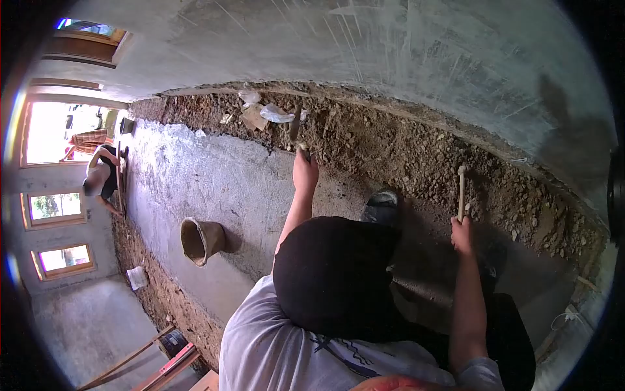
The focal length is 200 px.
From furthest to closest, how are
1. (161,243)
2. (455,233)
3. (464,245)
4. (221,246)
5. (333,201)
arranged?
(161,243)
(221,246)
(333,201)
(455,233)
(464,245)

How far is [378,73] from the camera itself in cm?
40.5

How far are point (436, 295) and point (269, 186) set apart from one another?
838mm

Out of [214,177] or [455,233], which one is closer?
[455,233]

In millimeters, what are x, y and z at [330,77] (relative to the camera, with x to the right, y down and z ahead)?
(38, -351, 518)

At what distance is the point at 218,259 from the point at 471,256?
1156 mm

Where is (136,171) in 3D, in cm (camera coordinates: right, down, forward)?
(-190.5, -26.5, 145.3)

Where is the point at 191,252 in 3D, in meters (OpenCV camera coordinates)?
(-0.662, 0.294, 0.877)

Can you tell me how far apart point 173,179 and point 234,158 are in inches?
25.07

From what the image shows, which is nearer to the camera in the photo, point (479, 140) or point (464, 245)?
point (464, 245)

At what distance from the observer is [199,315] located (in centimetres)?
115.1

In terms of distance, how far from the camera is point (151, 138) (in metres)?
1.293

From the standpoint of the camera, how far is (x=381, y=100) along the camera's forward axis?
0.594 m

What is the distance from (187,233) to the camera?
2.759 ft

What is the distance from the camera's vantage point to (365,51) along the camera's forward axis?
1.063 feet

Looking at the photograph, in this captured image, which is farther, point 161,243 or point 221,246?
point 161,243

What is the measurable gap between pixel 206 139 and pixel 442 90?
1115 mm

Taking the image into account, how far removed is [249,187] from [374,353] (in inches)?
32.13

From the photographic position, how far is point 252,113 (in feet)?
2.822

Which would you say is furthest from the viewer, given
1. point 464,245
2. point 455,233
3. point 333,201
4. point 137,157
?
point 137,157

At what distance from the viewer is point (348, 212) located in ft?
2.385

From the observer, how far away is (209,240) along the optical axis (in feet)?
2.666

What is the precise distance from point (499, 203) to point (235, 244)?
1.182 metres
